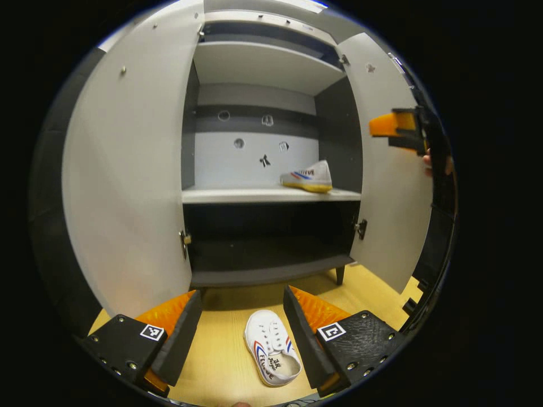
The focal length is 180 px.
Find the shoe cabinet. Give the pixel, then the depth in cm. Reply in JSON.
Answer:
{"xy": [271, 195], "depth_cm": 35.5}

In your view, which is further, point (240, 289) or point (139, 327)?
point (240, 289)

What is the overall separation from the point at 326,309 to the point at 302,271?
32.1cm

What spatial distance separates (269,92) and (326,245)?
620 mm

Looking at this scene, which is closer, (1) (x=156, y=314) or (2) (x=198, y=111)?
(1) (x=156, y=314)

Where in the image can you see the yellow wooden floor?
(226, 362)

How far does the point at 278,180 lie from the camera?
61.5cm

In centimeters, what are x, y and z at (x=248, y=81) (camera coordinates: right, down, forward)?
(-5.7, -48.2, 48.5)

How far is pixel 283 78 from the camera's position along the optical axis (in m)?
0.469

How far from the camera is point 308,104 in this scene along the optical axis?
0.587 meters

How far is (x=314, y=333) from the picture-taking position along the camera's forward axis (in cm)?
6.8

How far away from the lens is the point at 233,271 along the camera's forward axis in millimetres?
383

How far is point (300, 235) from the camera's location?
607 millimetres

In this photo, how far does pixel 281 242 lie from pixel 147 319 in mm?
498

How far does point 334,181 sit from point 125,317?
1.857 ft

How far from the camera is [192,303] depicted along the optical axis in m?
0.101

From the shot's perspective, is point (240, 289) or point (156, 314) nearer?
point (156, 314)

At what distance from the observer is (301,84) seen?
1.647ft

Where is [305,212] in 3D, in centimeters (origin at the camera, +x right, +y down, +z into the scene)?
(12.0, 3.7, 62.9)
